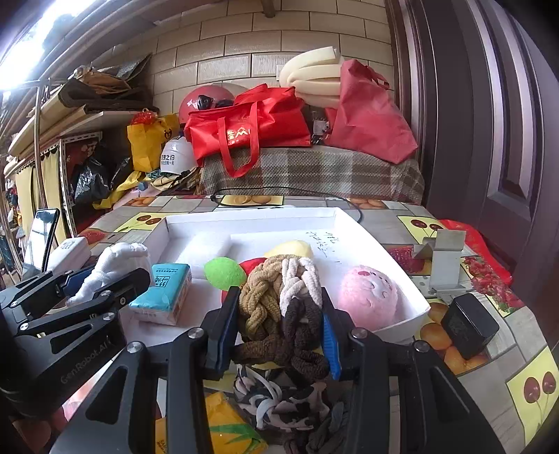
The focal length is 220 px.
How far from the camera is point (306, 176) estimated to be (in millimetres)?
636

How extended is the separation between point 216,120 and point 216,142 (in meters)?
0.089

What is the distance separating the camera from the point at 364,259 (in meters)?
0.278

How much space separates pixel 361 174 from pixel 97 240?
709 millimetres

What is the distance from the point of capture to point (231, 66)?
2.497ft

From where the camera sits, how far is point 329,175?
0.620 metres

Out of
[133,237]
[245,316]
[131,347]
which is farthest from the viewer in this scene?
[133,237]

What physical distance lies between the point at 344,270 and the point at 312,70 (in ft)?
2.133

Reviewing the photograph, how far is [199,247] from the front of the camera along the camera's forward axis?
0.917 ft

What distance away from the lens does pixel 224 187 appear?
701 millimetres

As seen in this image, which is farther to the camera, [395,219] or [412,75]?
[412,75]

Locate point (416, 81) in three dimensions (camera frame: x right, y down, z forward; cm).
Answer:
(50.2, -55.9, 50.0)

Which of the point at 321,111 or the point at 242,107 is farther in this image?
the point at 321,111

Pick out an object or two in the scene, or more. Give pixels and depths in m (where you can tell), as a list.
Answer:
- fruit-patterned tablecloth [489,353]
- shallow white cardboard tray [401,275]: 0.201 m
- beige brick-tiled wall [244,42]
- braided brown-and-cream rope [283,307]
- dark panelled door [489,139]
- plaid-covered bench [314,171]: 0.624 m

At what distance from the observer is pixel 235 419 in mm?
93

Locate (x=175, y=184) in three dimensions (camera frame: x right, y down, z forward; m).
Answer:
(-0.373, -0.190, 0.712)

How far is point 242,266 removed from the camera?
0.180 metres

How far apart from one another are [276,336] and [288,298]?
1.9 centimetres
